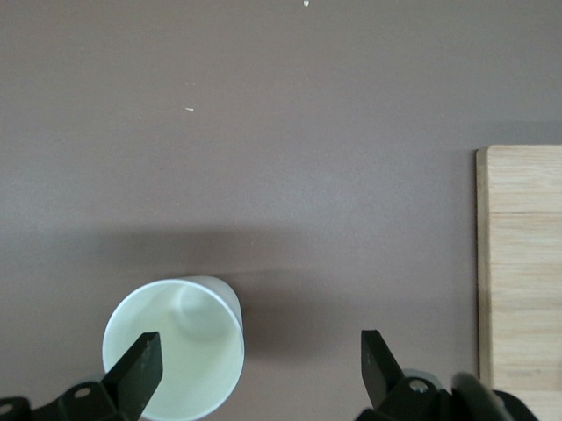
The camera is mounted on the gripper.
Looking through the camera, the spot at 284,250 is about 264 mm away.
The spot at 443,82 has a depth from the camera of 272 mm.
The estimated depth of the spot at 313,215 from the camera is 265 mm.
